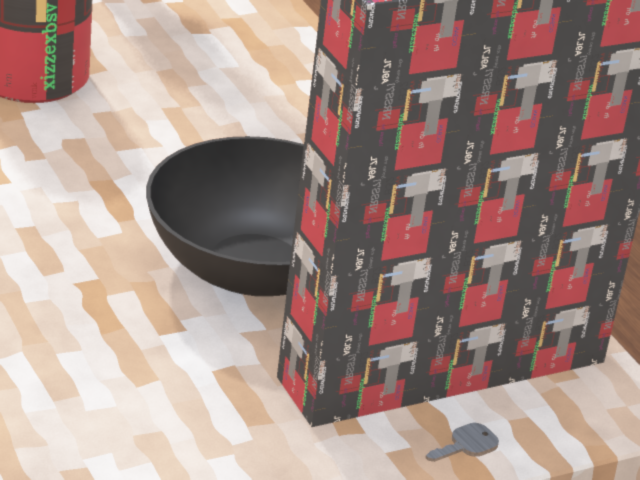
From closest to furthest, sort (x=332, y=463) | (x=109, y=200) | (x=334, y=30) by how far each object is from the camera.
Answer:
(x=334, y=30), (x=332, y=463), (x=109, y=200)

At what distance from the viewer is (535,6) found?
3.545 feet

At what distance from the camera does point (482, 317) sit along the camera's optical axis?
47.29 inches

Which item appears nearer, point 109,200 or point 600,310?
point 600,310

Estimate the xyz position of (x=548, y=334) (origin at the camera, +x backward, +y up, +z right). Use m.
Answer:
(-1.236, -0.060, 0.144)

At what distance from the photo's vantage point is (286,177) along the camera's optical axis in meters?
1.36

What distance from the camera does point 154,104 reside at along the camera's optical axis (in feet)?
4.89

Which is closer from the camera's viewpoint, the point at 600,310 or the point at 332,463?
the point at 332,463

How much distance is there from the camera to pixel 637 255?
9.950ft

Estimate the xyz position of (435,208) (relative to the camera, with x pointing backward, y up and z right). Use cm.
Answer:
(-113.3, 1.8, 6.7)

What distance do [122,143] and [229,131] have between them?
83 mm

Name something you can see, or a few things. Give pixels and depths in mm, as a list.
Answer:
- bowl [230, 210]: 1358 mm

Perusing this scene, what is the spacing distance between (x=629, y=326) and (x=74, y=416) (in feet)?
5.91

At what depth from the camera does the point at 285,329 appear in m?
1.20

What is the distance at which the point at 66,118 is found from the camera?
4.788 feet

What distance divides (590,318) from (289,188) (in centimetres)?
24.2

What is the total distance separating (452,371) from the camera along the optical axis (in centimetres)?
121.6

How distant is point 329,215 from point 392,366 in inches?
4.88
